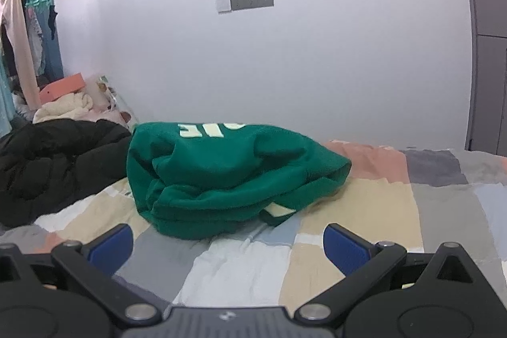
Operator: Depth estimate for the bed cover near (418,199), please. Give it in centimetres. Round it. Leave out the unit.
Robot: 58
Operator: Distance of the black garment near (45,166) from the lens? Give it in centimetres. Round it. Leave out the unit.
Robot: 78
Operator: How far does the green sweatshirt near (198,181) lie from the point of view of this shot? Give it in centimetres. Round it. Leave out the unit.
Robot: 60
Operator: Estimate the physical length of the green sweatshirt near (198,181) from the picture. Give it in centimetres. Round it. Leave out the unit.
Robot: 51
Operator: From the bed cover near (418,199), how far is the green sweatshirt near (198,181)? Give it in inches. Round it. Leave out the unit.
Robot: 20
